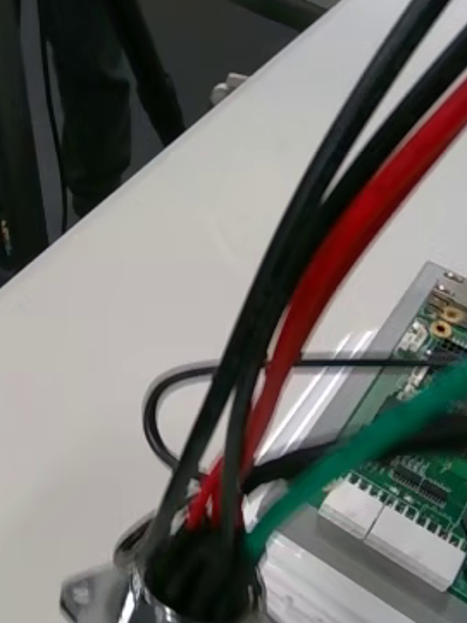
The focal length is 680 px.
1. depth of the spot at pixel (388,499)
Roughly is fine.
26 cm
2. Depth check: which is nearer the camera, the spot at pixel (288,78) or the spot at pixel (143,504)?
the spot at pixel (143,504)
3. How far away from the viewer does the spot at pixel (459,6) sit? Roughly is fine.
84 cm
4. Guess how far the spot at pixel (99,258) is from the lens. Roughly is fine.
54 cm
